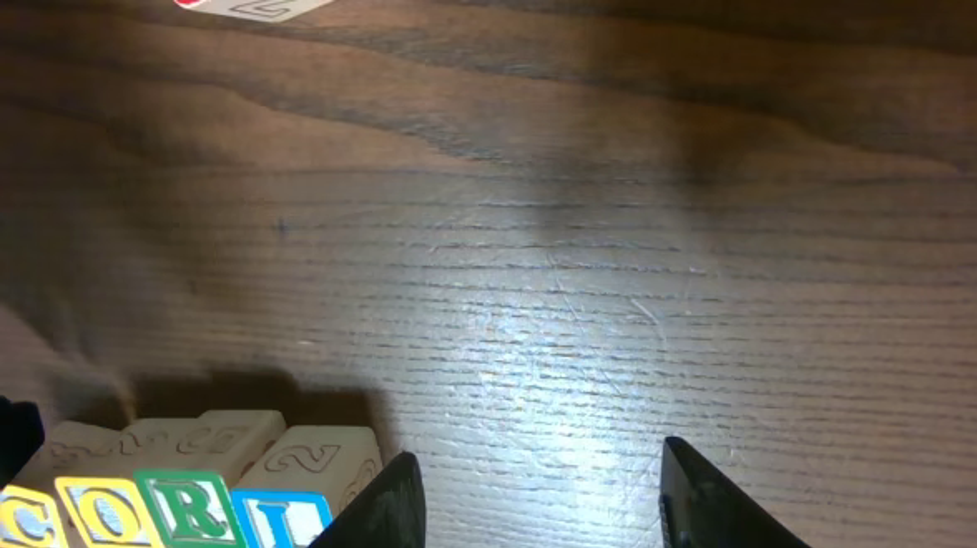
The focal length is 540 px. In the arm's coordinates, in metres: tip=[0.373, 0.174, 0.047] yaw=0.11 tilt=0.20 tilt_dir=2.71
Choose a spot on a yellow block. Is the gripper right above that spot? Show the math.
Yellow block: at (105, 505)
Where the gripper would land: (563, 358)
Gap right in the picture ≈ -0.133 m
Gap up in the picture ≈ -0.049 m
Picture right, in the arm's axes = (cos(yaw), sin(yaw)) = (cos(0.11), sin(0.11)) = (0.994, 0.110)
Picture up, in the arm's axes = (-sin(yaw), cos(yaw)) = (-0.110, 0.994)
Move = gap right · picture right + gap up · picture up = -0.133 · (0.994, 0.110) + (-0.049) · (-0.110, 0.994) = (-0.127, -0.063) m
Goal = tip + move = (0.373, 0.174) + (-0.127, -0.063) = (0.246, 0.111) m
Length of the move = √((-0.127)² + (-0.063)²) = 0.142 m
Lined up (within 0.02 m)? 0.142 ≥ 0.02, so no
